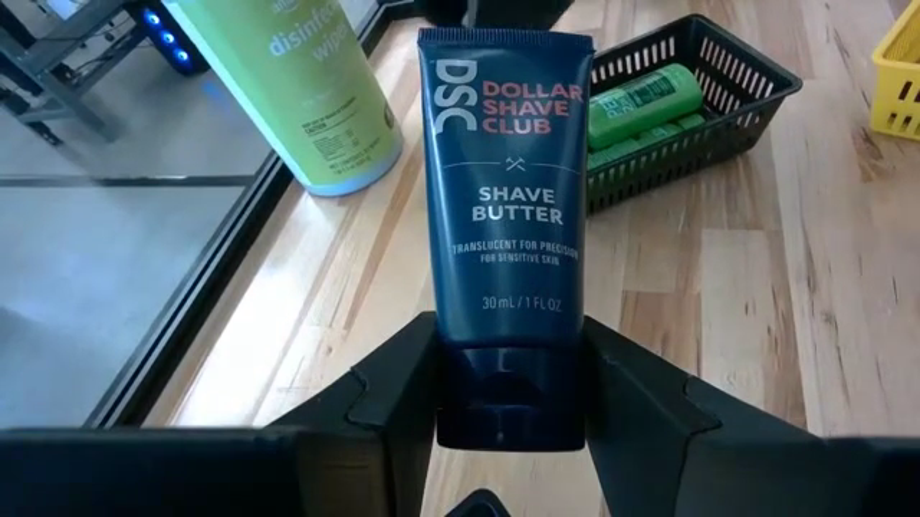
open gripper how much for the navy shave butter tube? about 3.2 cm
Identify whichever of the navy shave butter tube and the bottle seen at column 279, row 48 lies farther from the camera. the bottle
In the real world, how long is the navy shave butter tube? about 9.3 cm
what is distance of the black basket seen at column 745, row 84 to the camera about 30.7 cm
